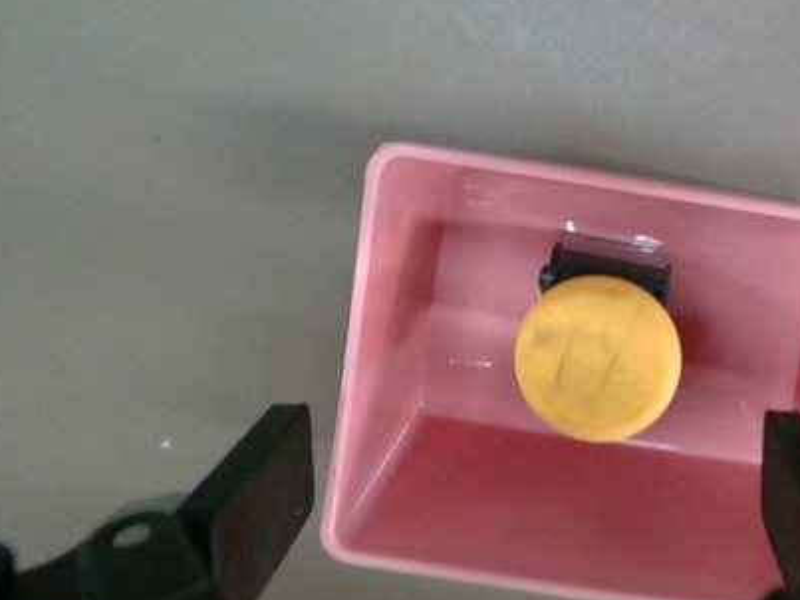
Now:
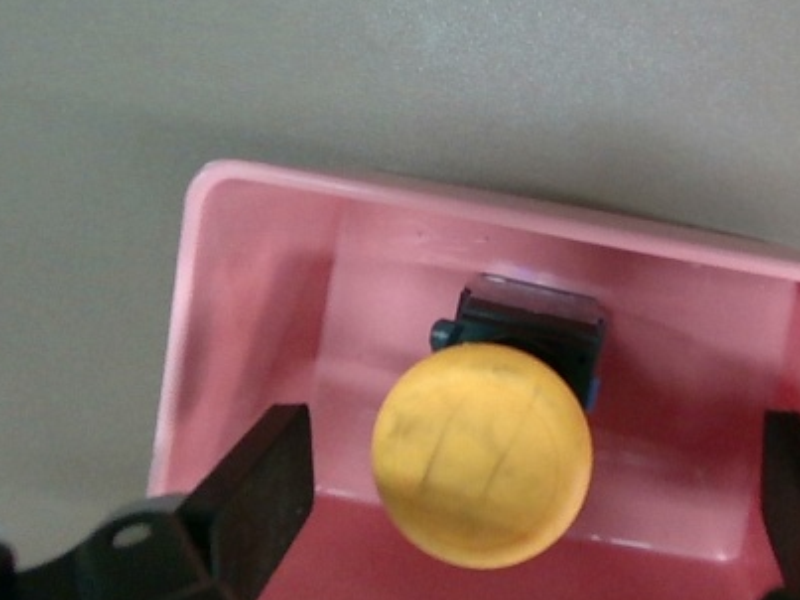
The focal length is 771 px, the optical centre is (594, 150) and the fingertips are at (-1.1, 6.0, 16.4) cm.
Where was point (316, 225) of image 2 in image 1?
[440, 195]
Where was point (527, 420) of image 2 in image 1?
[634, 329]
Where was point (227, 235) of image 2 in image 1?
[390, 204]
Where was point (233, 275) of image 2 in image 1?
[391, 237]
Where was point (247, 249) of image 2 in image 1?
[398, 216]
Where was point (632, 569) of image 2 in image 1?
[684, 468]
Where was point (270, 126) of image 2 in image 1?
[386, 114]
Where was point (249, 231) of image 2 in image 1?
[401, 201]
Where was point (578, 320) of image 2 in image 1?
[650, 265]
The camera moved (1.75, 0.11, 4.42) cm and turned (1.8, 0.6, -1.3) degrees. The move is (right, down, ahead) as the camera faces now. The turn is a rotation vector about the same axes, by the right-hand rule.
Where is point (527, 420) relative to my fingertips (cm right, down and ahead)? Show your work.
Same point in image 1: (634, 329)
Lens distortion: small
Without the rotation = (634, 329) rotated by (-1.8, -0.6, 1.3) degrees = (622, 355)
Disparity in x = 622 - 527 = 95 px
Pixels from centre = 622 - 594 = 28 px
Depth = (focal length * move right - pixels from centre * move ahead) / disparity = (771 * 1.75 - 28 * 4.42) / 95 = (1349.25 - 123.76) / 95 = 1225.49 / 95 = 12.9 cm
Right of the camera = (x - centre x) * depth / focal length = (527 - 594) * 12.9 / 771 = -1.1 cm
Down from the camera = (y - centre y) * depth / focal length = (420 - 150) * 12.9 / 771 = 4.5 cm
Offset = (right, down, depth) - fingertips = (-1.1, 4.5, 12.9) - (-1.1, 6.0, 16.4) = (0.0, -1.5, -3.5) cm
Between the fingers? no
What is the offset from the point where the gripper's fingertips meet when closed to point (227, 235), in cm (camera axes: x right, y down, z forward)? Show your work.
Same point in image 1: (390, 204)
Lens distortion: small
Without the rotation = (390, 204) rotated by (-1.8, -0.6, 1.3) degrees = (379, 224)
Disparity in x = 379 - 227 = 152 px
Pixels from centre = 379 - 594 = -215 px
Depth = (focal length * move right - pixels from centre * move ahead) / disparity = (771 * 1.75 - (-215) * 4.42) / 152 = (1349.25 - (-950.3)) / 152 = 2299.55 / 152 = 15.1 cm
Right of the camera = (x - centre x) * depth / focal length = (227 - 594) * 15.1 / 771 = -7.2 cm
Down from the camera = (y - centre y) * depth / focal length = (235 - 150) * 15.1 / 771 = 1.7 cm
Offset = (right, down, depth) - fingertips = (-7.2, 1.7, 15.1) - (-1.1, 6.0, 16.4) = (-6.1, -4.3, -1.3) cm
Between the fingers? no
